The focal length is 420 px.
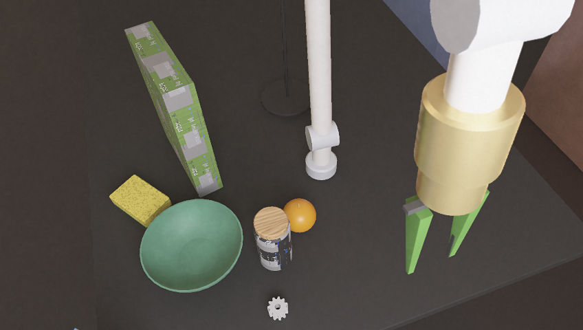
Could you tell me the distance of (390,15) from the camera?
1311 millimetres

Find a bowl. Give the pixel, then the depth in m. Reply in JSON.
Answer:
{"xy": [191, 245], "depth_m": 0.838}

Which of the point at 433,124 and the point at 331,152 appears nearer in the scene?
the point at 433,124

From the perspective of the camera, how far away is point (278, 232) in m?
0.699

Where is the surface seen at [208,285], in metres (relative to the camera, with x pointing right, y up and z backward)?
(-0.143, -0.208, -0.727)

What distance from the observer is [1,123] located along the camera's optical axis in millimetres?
2264

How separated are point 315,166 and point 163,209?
13.08 inches

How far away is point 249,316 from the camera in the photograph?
2.468 feet

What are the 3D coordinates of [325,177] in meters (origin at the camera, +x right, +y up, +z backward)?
(0.074, -0.026, -0.919)

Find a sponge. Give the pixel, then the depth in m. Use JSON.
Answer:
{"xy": [140, 200], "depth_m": 0.874}

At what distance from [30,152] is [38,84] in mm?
537

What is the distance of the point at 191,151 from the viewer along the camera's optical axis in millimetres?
800

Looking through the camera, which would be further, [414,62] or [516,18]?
[414,62]

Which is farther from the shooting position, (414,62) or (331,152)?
(414,62)

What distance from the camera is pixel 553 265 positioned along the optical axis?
0.805 m

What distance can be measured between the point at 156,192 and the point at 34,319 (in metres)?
1.133

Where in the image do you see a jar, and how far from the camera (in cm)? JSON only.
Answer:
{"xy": [273, 238], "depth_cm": 70.2}

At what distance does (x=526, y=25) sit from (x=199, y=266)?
708 mm

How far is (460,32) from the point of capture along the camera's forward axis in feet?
0.795

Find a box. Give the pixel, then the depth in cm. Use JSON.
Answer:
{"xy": [176, 106], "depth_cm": 70.7}

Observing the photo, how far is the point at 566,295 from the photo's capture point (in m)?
1.592
